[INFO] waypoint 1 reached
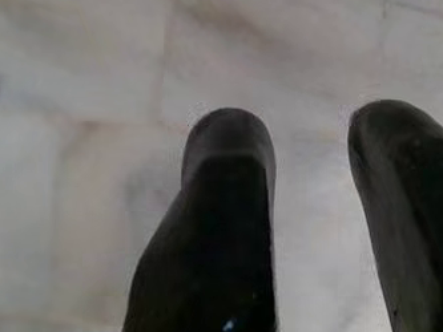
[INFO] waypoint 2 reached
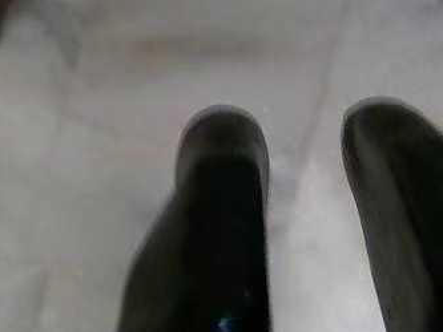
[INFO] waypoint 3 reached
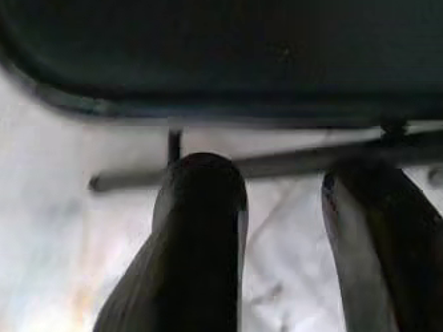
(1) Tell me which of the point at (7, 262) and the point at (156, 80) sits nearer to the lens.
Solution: the point at (156, 80)
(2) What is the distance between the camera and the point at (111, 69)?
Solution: 0.257 meters
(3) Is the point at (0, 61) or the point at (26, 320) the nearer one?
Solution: the point at (0, 61)
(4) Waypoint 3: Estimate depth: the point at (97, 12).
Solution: 0.259 meters
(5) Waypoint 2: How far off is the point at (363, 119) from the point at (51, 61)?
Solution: 0.701 meters
